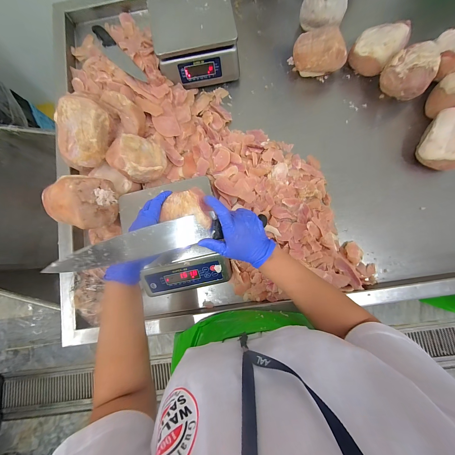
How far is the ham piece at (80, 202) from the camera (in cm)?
45.5
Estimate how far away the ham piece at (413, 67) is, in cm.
57.1
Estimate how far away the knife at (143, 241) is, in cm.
35.6
